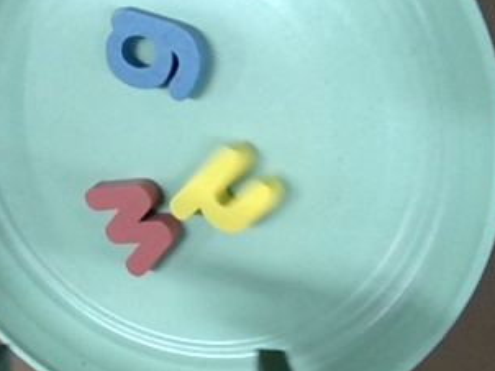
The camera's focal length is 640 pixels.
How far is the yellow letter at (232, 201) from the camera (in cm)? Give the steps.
Real size ≈ 2.5 cm
Opposite edges: (200, 169), (255, 223)
Apparent size = √((255 − 200)² + (223 − 169)²) = 77 px
Distance from the camera = focal length × real size ÷ apparent size = 640 × 2.5 ÷ 77 = 20.8 cm
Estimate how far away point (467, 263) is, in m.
0.17
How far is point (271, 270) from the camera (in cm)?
21.4
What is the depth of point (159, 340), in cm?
23.7
